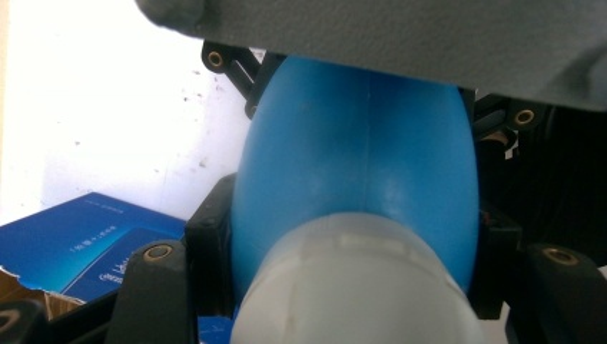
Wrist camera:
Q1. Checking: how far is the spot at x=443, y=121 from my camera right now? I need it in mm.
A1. It's roughly 71 mm from the lens.

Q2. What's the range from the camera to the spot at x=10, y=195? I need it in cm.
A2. I'd say 39.5 cm.

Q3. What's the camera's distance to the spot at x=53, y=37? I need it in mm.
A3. Around 341 mm.

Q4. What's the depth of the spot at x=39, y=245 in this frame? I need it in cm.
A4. Estimated at 26.8 cm.

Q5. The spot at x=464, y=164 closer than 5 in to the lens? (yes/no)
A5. yes

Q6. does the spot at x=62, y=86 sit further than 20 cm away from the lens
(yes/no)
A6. yes

